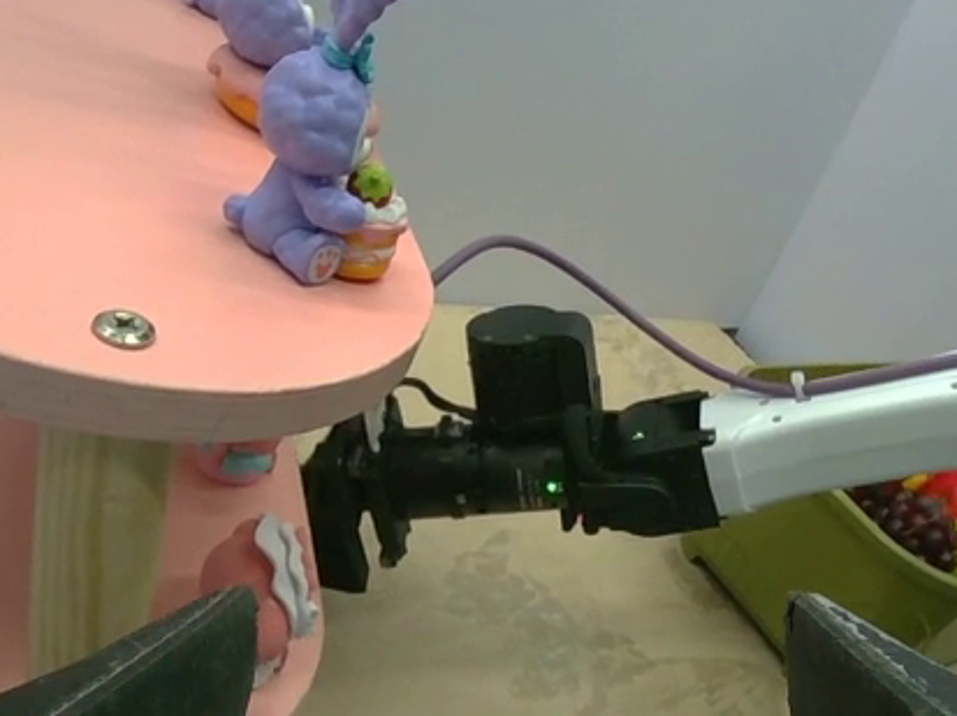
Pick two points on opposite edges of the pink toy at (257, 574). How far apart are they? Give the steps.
Real span ≈ 4.2 cm
Edges: (233, 534), (295, 637)
Apparent span = √((295 - 233)² + (637 - 534)²) = 120 px
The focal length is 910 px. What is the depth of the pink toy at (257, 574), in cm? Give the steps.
Depth = focal length × real span / apparent span = 910 × 4.2 / 120 = 31.9 cm
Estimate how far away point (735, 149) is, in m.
1.099
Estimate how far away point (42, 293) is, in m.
0.199
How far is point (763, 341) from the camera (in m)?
1.297
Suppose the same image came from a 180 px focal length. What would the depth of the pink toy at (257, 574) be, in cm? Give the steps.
Depth = focal length × real span / apparent span = 180 × 4.2 / 120 = 6.3 cm
